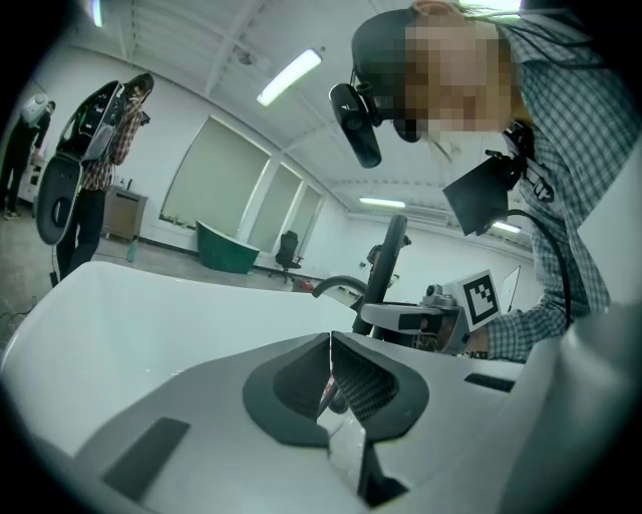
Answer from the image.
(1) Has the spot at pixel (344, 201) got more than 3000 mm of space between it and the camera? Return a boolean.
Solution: true
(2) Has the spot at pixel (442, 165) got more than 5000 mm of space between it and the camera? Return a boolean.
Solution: false
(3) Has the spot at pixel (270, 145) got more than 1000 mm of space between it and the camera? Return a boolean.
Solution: true
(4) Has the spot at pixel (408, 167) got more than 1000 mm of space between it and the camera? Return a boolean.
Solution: true
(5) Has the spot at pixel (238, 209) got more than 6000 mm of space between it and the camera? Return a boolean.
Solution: false
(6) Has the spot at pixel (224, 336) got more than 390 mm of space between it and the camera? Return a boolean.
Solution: true
